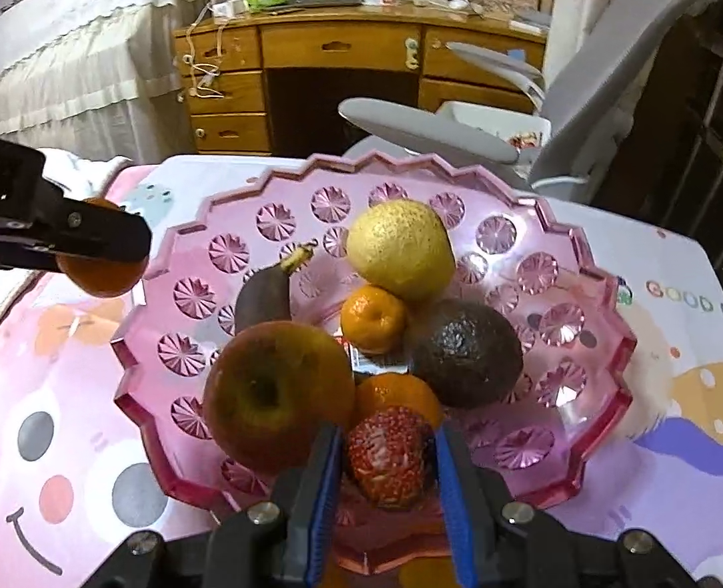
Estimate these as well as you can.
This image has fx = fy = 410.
Input: how far the surface at x=668, y=223 from the surface at x=197, y=186
Reply in plain English.
Output: Estimated: 0.834m.
Input: Depth ordering question: the surface at x=160, y=159 in front of the surface at x=197, y=186 relative to the camera?
Output: Nope.
Input: Need to know the nearer one: the surface at x=668, y=223 or the surface at x=651, y=277. Reply in plain English.
Output: The surface at x=651, y=277 is nearer.
Input: Of the surface at x=495, y=510 and the surface at x=106, y=256, which one is farther from the camera? Reply in plain English.
Output: That would be the surface at x=106, y=256.
Input: Calculate the distance from the surface at x=160, y=159 to the surface at x=106, y=256. Reply in plain English.
Output: The distance is about 1.475m.
Input: the camera and the surface at x=395, y=241 less than 0.1m apart?
Output: Nope.
Input: Quick check: how far is the surface at x=495, y=510 from the surface at x=395, y=241? Reply in plain English.
Output: Approximately 0.165m.
